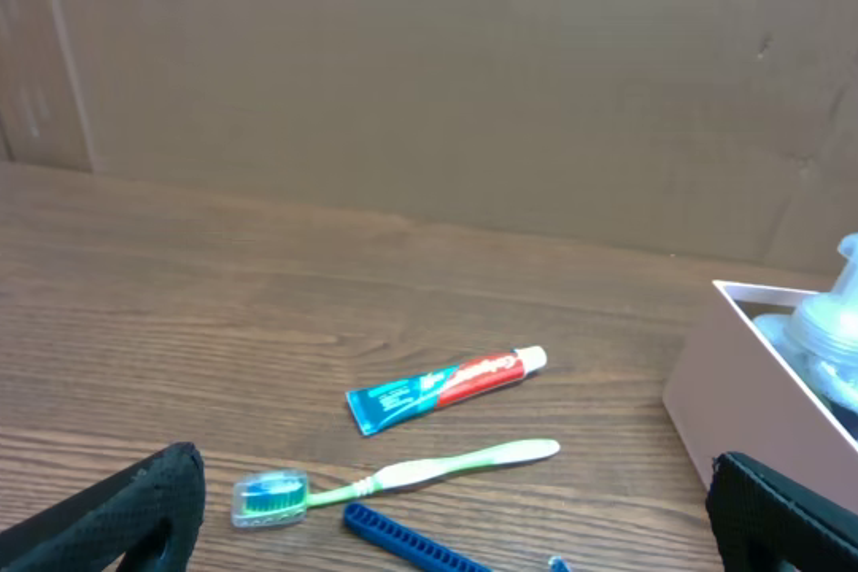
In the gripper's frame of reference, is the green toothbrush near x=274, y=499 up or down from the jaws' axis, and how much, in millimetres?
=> Move 132 millimetres down.
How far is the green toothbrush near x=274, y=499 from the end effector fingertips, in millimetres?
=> Something like 194 millimetres.
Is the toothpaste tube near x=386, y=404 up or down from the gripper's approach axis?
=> The gripper should go down.
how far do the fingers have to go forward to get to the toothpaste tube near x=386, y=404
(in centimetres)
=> 19.2 centimetres along the approach axis.
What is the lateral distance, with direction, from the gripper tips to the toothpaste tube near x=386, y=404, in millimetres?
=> Something like 48 millimetres to the left.
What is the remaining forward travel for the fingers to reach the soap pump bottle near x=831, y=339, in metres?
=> I'd say 0.157 metres.
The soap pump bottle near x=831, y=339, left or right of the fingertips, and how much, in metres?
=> About 0.193 metres to the right, I think.
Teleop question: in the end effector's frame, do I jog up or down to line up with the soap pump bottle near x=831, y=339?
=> It's down in the gripper's frame.
